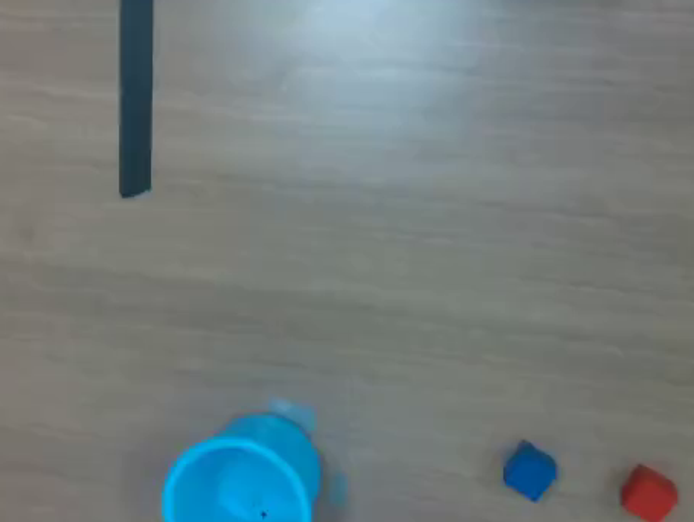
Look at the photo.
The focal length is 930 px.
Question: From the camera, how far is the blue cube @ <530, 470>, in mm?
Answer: It's 604 mm away.

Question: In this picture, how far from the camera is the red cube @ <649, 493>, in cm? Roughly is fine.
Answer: That's 59 cm.

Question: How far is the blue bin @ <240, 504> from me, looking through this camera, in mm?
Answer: Approximately 669 mm.

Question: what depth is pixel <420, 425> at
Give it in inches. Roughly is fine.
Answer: Pixel <420, 425> sits about 25 in away.

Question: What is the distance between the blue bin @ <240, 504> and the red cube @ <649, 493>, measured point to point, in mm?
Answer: 281 mm or so.

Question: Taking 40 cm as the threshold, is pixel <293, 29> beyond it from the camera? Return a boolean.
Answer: True

